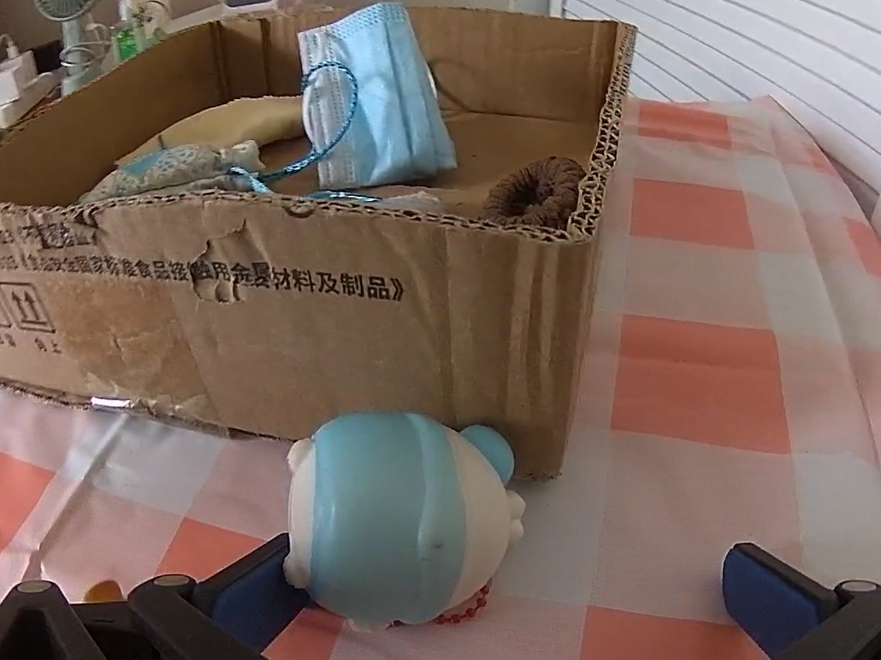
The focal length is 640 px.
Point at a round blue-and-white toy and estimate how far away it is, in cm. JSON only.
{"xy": [405, 515], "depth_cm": 11.7}
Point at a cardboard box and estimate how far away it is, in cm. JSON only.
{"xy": [277, 315], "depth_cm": 13.7}
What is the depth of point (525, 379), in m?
0.138
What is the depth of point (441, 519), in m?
0.119
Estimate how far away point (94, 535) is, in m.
0.151
